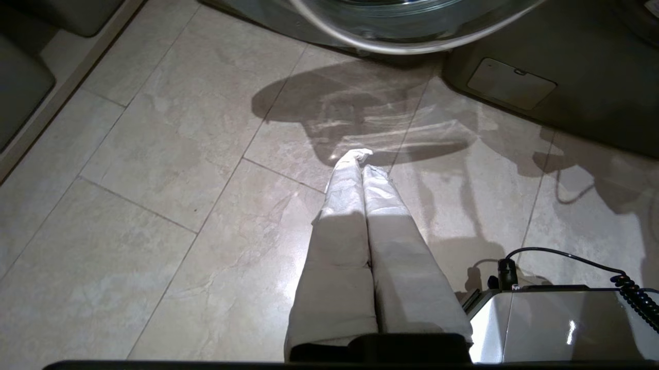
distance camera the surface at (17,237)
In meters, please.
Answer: It's roughly 0.750 m from the lens.
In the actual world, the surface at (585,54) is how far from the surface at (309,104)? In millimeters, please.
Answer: Looks like 567 mm.
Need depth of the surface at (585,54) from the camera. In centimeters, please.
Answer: Depth: 59.1 cm.
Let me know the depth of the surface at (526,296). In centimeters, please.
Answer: Around 46.0 cm.
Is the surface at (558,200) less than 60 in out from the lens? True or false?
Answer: true
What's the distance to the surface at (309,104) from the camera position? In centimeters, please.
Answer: Looks like 83.8 cm.
